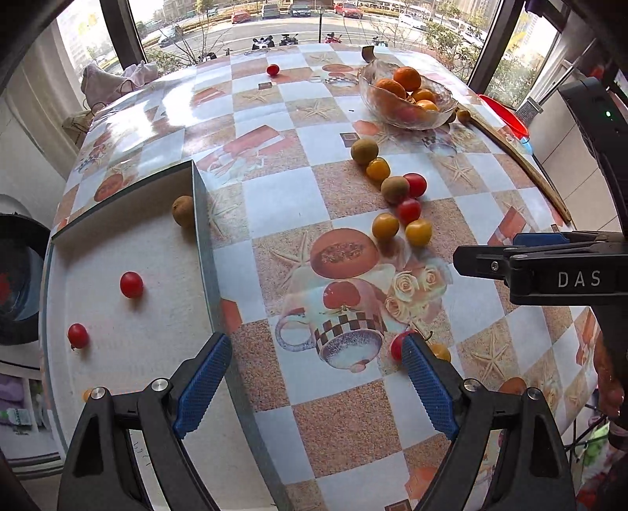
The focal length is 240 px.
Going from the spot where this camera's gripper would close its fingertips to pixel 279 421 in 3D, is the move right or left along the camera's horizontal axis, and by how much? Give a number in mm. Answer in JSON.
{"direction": "left", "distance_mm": 25}

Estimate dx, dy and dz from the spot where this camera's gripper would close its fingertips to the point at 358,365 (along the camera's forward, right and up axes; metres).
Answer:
(0.027, 0.029, -0.032)

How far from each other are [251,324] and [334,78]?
0.37 metres

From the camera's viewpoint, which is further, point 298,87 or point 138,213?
point 298,87

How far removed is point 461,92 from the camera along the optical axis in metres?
0.31

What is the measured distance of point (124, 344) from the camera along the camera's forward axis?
5.80 inches

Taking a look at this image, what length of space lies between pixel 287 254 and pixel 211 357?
0.11 m

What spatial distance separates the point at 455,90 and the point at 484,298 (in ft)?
1.32

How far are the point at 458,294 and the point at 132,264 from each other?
0.936ft

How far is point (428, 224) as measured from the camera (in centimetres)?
17.7

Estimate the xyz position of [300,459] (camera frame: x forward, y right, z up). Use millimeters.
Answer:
(131, -11, -133)

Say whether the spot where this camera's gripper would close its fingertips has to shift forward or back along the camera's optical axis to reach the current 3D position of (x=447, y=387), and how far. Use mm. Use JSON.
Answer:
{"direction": "back", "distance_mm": 63}

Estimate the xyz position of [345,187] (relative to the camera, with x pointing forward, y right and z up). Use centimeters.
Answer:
(20.9, 2.6, 7.3)

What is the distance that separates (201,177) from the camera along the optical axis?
0.21 m

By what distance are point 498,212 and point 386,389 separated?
0.22 metres

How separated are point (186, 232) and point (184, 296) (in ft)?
0.19

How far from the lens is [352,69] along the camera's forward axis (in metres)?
0.31

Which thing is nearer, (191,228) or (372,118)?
(191,228)

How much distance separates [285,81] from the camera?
0.28m

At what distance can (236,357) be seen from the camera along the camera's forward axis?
15.6 centimetres

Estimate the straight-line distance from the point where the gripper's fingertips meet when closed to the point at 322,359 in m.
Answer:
0.04

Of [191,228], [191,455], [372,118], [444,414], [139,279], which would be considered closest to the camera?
[444,414]

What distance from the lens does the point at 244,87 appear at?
276mm

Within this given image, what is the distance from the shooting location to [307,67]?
30.5 centimetres

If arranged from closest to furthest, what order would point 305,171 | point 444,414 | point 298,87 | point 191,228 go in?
point 444,414 → point 191,228 → point 305,171 → point 298,87

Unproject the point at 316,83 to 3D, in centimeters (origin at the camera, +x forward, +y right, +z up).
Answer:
(28.1, 0.1, 27.4)
